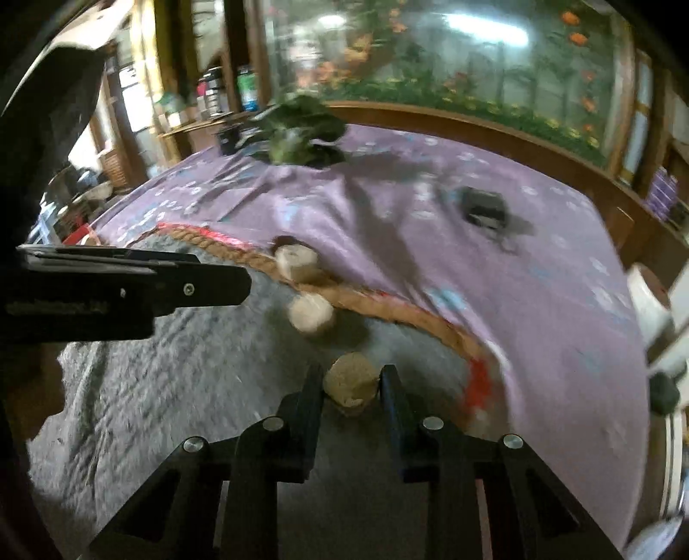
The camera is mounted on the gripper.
### I need to know: is the point at <317, 522> nearer the camera than the point at <454, 350> is?
yep

### Now determine: the point at <537, 244> or the point at <391, 521>, which is farther from the camera?
the point at <537, 244>

### Please tell me the depth of the point at <164, 118> as seen from the camera. Use cm.
126.2 centimetres

### Does the point at <315, 531> lie beyond 3.7 centimetres of the camera?
yep

### Is the point at <206, 124> at less than 280 centimetres from the camera?
yep

### What distance is there between the point at <537, 244> and the point at <391, 521>? Use cm.
27.3 centimetres

### How far are the point at <206, 124> and the point at <164, 118> from each other? Use cm.
63.9 centimetres

### What distance separates the point at <454, 350> from the point at <317, 522>? Use cm.
11.2 centimetres

